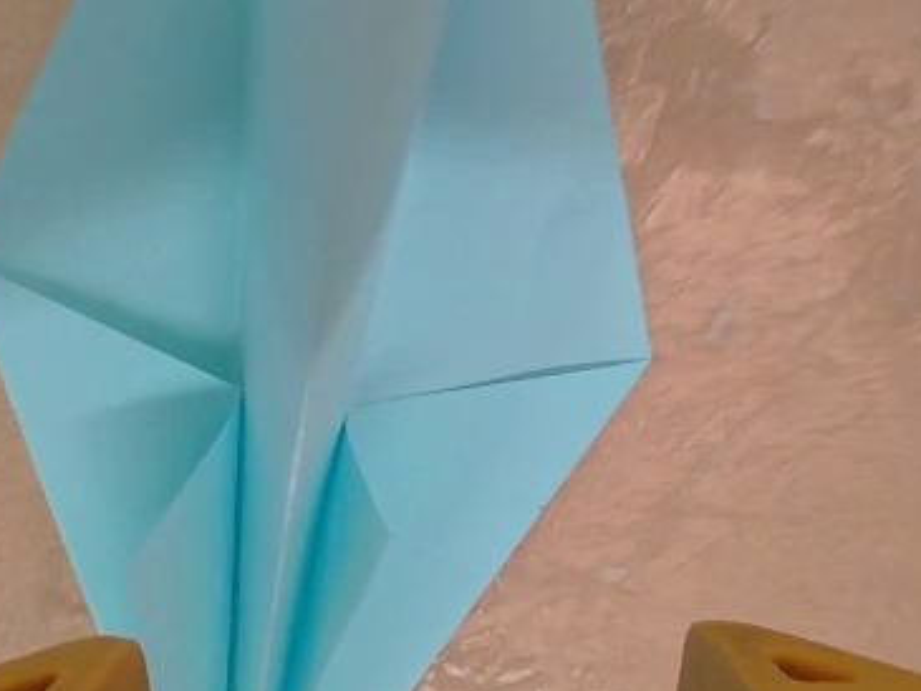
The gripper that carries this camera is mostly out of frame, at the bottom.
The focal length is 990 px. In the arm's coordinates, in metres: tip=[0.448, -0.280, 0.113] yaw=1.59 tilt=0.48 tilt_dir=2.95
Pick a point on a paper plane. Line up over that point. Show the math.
Paper plane: pixel (311, 296)
Going straight down, the gripper lands at: (357, 510)
Offset right in the picture ≈ -0.008 m
Offset up in the picture ≈ 0.038 m
Picture right, in the arm's axes = (cos(yaw), sin(yaw)) = (cos(1.59), sin(1.59)) = (-0.019, 1.000)
Picture up, in the arm's axes = (-sin(yaw), cos(yaw)) = (-1.000, -0.019)
Move = offset right * picture right + offset up * picture up = -0.008 * (-0.019, 1.000) + 0.038 * (-1.000, -0.019) = (-0.038, -0.009) m
Target = tip + move = (0.448, -0.280) + (-0.038, -0.009) = (0.410, -0.289) m
Distance to move = sqrt((-0.038)^2 + (-0.009)^2) = 0.039 m
Lined up already (within 0.02 m)? 0.039 >= 0.02, so no
